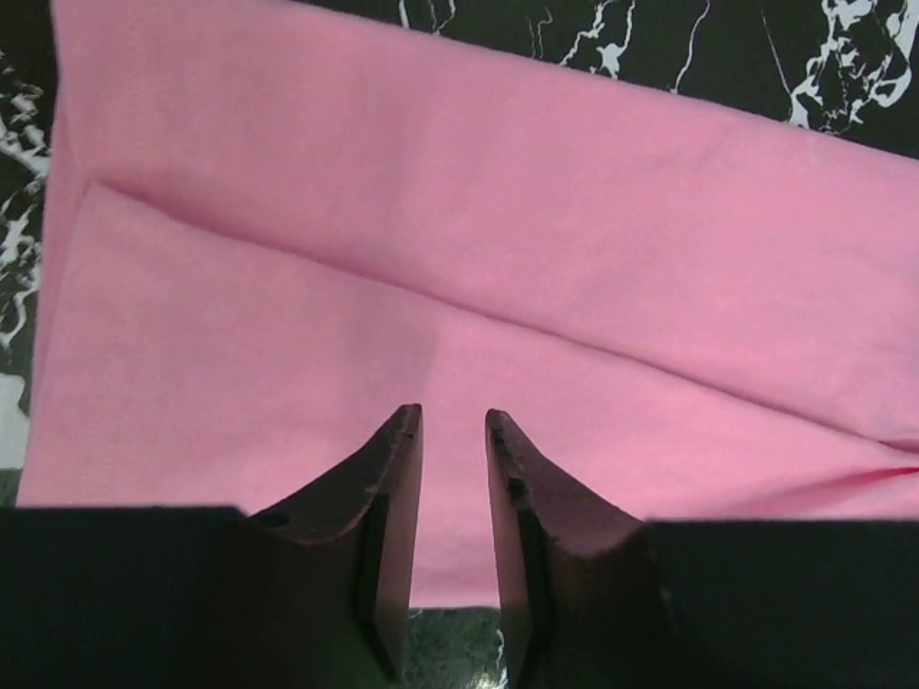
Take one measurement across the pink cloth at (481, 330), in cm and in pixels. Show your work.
Actual size ≈ 20.6 cm
Endpoints: (462, 605), (501, 55)
Size in pixels = √((501 − 462)² + (605 − 55)²) = 551 px
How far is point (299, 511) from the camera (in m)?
0.077
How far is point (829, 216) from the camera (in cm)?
23.3
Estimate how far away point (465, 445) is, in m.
0.205
